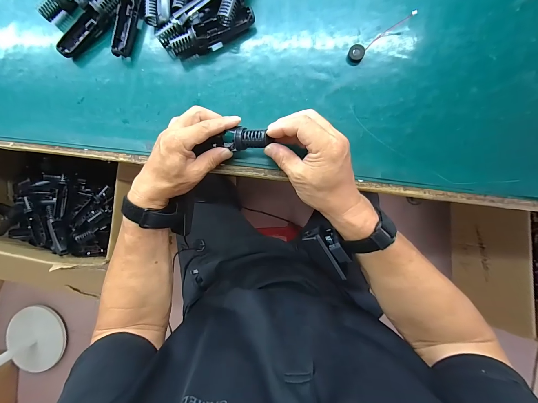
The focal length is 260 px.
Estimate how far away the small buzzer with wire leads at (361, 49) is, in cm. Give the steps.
Opposite edges: (349, 64), (414, 9)
Real size ≈ 11.3 cm
Size in the image = √((414 − 349)² + (64 − 9)²) = 85 px
Distance = focal length × real size / size in the image = 260 × 11.3 / 85 = 34.6 cm
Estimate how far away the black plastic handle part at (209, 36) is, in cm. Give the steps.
Opposite edges: (168, 52), (254, 15)
Real size ≈ 13.2 cm
Size in the image = √((254 − 168)² + (52 − 15)²) = 94 px
Distance = focal length × real size / size in the image = 260 × 13.2 / 94 = 36.5 cm
